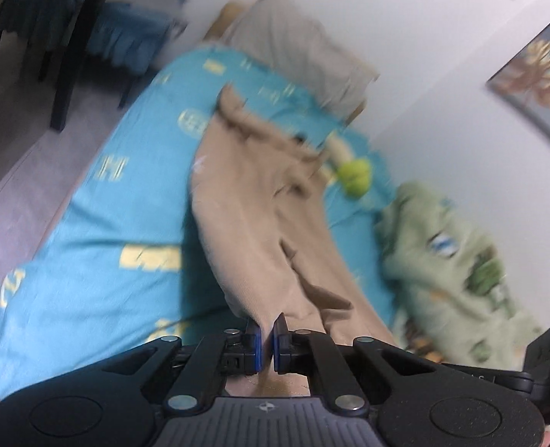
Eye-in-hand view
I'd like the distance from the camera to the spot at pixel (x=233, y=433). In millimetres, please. 46
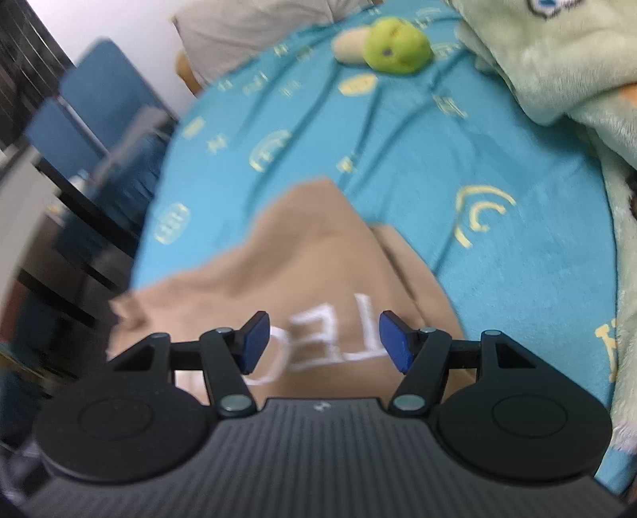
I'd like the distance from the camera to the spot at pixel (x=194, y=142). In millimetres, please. 604
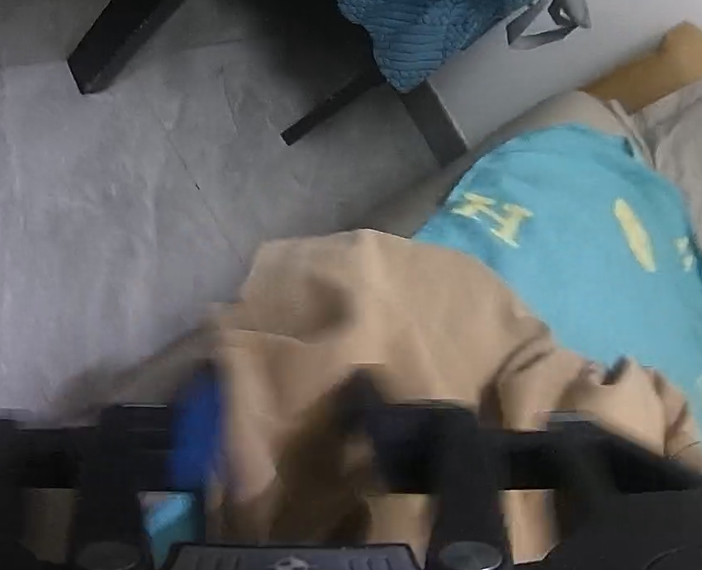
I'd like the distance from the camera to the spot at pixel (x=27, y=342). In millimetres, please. 513
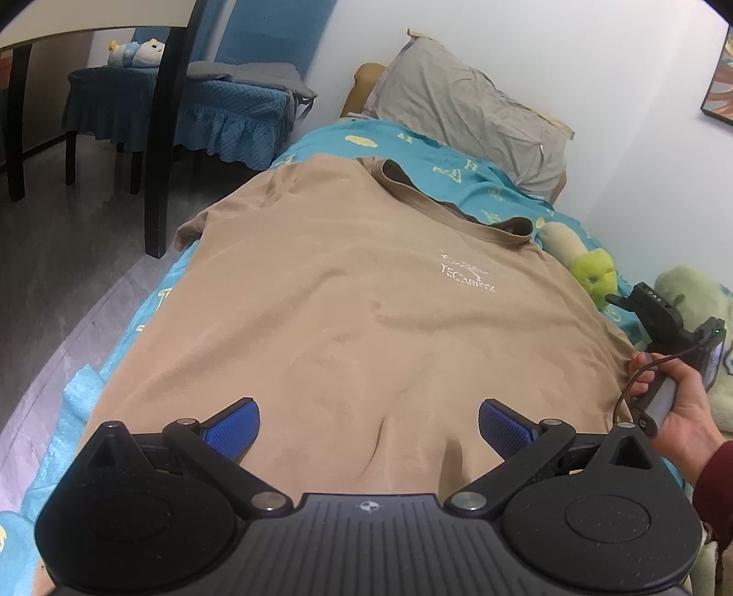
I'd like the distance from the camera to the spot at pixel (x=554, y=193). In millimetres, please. 1036
